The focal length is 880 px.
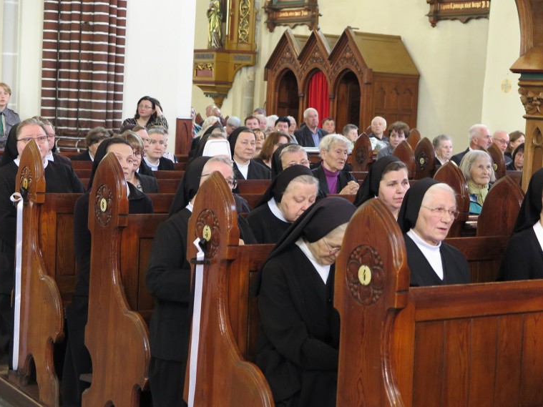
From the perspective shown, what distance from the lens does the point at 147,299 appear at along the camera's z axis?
447 cm

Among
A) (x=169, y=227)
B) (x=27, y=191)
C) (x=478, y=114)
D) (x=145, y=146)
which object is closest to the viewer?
(x=169, y=227)

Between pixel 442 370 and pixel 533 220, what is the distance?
52.3 inches

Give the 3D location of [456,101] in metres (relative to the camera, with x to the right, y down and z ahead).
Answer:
(3.07, -1.70, 14.58)

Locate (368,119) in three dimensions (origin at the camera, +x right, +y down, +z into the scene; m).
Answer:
(1.66, -1.45, 15.05)

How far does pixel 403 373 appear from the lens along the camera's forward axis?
270 cm

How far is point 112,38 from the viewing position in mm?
10310

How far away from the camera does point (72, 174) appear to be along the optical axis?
18.6 ft

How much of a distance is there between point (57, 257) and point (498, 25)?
931 cm

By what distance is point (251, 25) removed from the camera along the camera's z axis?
18.4 metres

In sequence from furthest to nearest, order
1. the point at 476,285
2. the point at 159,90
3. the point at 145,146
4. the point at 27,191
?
the point at 159,90 → the point at 145,146 → the point at 27,191 → the point at 476,285

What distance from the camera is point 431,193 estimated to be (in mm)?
3565

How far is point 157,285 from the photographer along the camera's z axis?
3.81 m

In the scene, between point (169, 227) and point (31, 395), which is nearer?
point (169, 227)

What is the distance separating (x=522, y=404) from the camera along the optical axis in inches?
123

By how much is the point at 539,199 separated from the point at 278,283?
135 cm

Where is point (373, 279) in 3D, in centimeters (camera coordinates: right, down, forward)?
(31, 23, 265)

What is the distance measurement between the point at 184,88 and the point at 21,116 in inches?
78.1

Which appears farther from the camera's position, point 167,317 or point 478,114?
point 478,114

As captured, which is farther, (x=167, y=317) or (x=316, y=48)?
(x=316, y=48)

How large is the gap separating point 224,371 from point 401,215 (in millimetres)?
1006

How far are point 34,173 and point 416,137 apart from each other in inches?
279

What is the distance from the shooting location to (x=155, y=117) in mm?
8659
